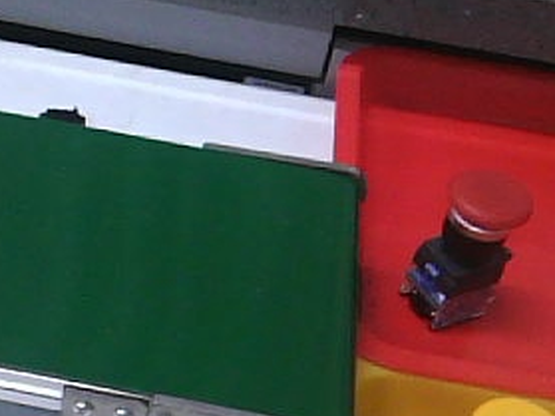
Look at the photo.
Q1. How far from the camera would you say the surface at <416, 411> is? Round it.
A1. About 45 cm.

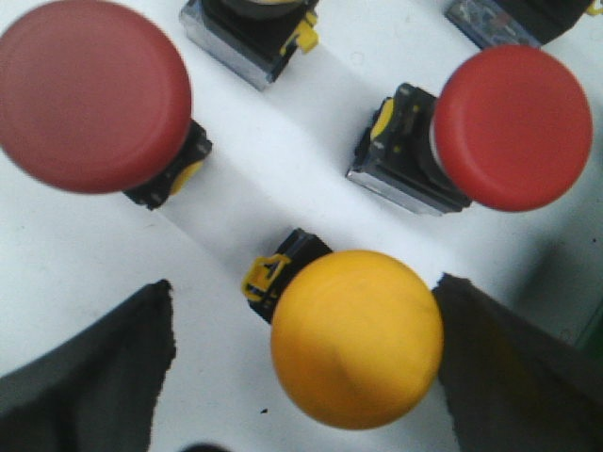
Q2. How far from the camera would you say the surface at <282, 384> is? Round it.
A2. About 10 cm.

